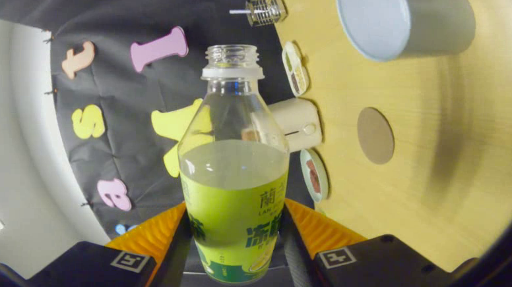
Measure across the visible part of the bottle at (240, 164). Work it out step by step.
Physical size ≈ 5.4 cm
Edges: (179, 164), (288, 164)
Size in the image = 288 - 179 = 109 px
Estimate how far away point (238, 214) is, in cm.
9.3
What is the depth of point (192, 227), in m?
0.11
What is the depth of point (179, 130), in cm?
86.5
